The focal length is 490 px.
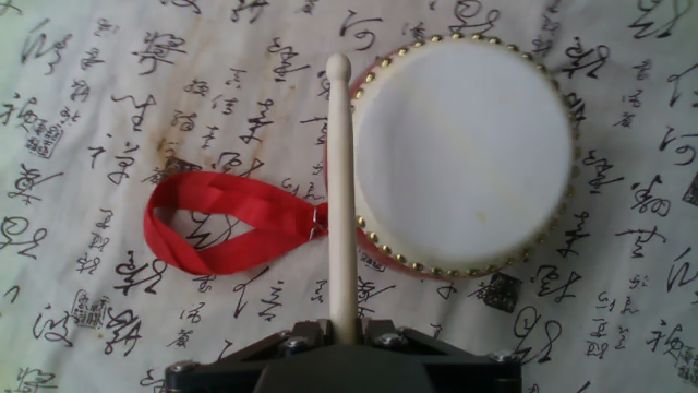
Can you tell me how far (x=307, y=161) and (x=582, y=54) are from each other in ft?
0.863

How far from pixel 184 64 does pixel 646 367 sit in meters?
0.488

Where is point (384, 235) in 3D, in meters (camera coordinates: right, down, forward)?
(0.021, 0.029, 0.325)

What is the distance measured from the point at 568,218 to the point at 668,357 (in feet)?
0.501

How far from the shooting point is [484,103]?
0.325m

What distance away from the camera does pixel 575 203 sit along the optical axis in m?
0.443

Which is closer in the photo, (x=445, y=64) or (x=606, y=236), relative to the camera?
(x=445, y=64)

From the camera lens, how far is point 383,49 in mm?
438

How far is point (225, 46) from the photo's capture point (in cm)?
43.4

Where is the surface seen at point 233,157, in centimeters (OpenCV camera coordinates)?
(-10.4, -3.0, 43.3)

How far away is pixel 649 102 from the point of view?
445 mm

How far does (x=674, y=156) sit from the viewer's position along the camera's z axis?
1.451ft

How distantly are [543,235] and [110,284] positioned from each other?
0.350 metres

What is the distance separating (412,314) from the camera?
432 mm

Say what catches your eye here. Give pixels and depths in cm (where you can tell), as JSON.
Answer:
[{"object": "cloth", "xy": [223, 223], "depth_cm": 43.0}, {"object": "thin light wooden stick", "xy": [340, 197]}]

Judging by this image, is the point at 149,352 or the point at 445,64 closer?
the point at 445,64

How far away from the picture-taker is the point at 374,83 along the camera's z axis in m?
0.326
